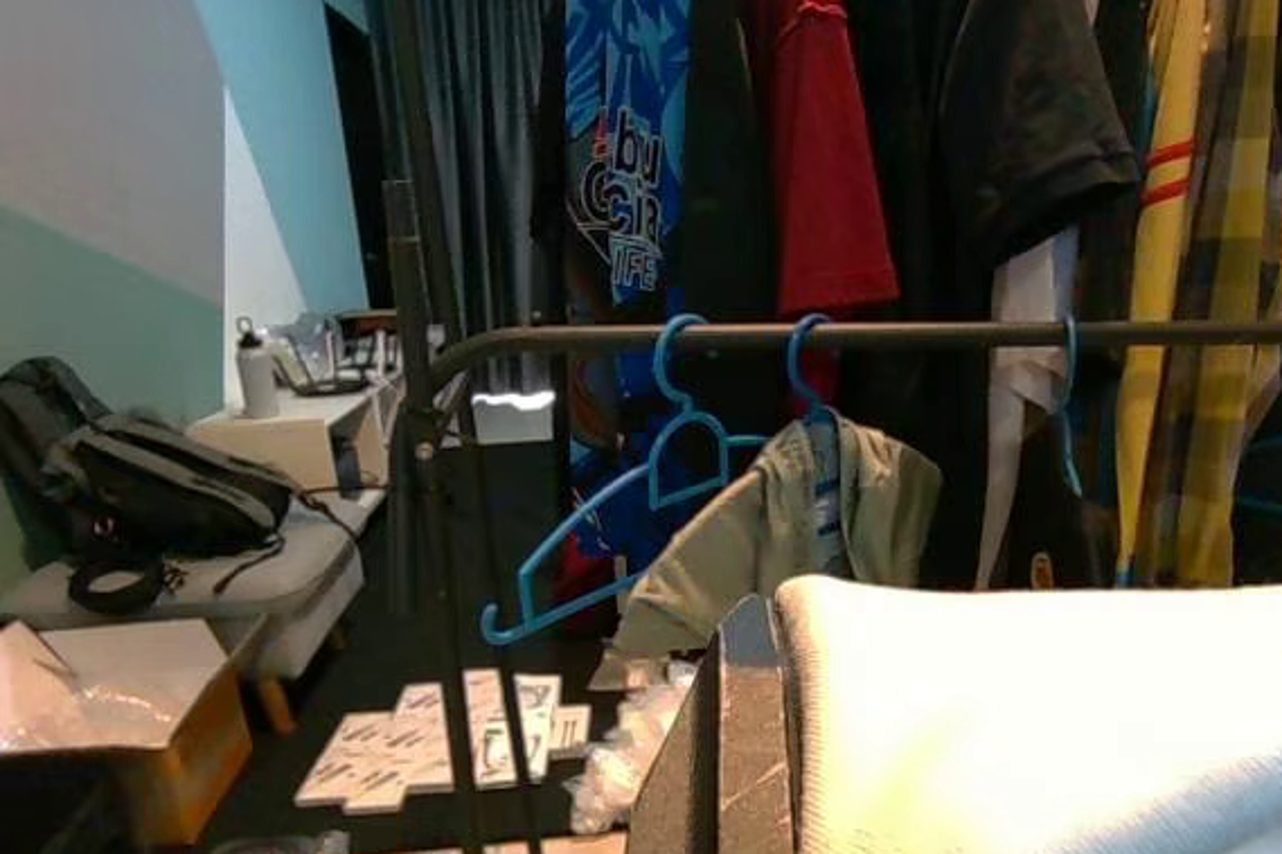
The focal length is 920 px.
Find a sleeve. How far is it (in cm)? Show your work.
Position in the image: (1033, 138)
Edges: (941, 130), (1104, 79)
Size in the image = sqrt((1104 - 941)^2 + (130 - 79)^2) = 171 px
Actual size: about 11.6 cm
Distance = focal length * actual size / size in the image = 920 * 11.6 / 171 = 62.4 cm
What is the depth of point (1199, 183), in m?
0.69
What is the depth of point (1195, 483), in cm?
73.4
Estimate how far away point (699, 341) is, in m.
0.61
